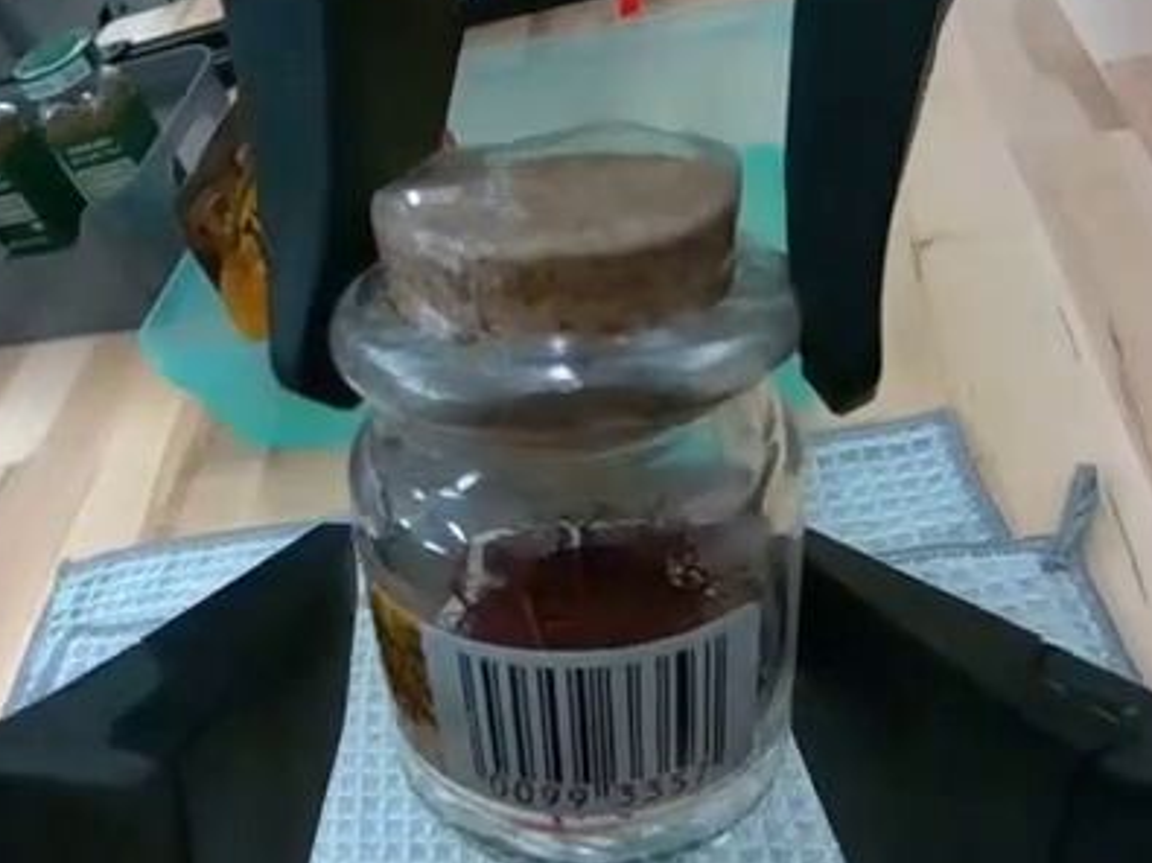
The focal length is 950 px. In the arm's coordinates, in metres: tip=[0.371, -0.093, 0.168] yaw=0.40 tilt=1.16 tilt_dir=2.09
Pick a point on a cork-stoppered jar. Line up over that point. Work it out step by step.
Cork-stoppered jar: at (567, 325)
Going straight down, the gripper lands at: (562, 561)
Gap right in the image ≈ 0.010 m
Gap up in the image ≈ -0.016 m, ignoring height (the point only appears above the landing spot because of the viewpoint)
Image right, in the arm's axes = (cos(yaw), sin(yaw)) = (cos(0.40), sin(0.40)) = (0.921, 0.389)
Image up, in the arm's axes = (-sin(yaw), cos(yaw)) = (-0.389, 0.921)
Move = gap right * image right + gap up * image up = 0.010 * (0.921, 0.389) + (-0.016) * (-0.389, 0.921) = (0.015, -0.011) m
Goal = tip + move = (0.371, -0.093) + (0.015, -0.011) = (0.386, -0.104) m
Distance to move = sqrt(0.015^2 + (-0.011)^2) = 0.019 m
Lined up before moving (within 0.02 m)? 0.019 < 0.02, so yes
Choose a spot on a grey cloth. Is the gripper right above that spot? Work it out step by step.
Grey cloth: at (896, 500)
Going straight down, the gripper lands at: (562, 561)
Gap right in the image ≈ 0.079 m
Gap up in the image ≈ 0.122 m
Image right, in the arm's axes = (cos(yaw), sin(yaw)) = (cos(0.40), sin(0.40)) = (0.921, 0.389)
Image up, in the arm's axes = (-sin(yaw), cos(yaw)) = (-0.389, 0.921)
Move = gap right * image right + gap up * image up = 0.079 * (0.921, 0.389) + 0.122 * (-0.389, 0.921) = (0.025, 0.143) m
Goal = tip + move = (0.371, -0.093) + (0.025, 0.143) = (0.396, 0.050) m
Distance to move = sqrt(0.025^2 + 0.143^2) = 0.145 m
Lined up (within 0.02 m)? 0.145 >= 0.02, so no
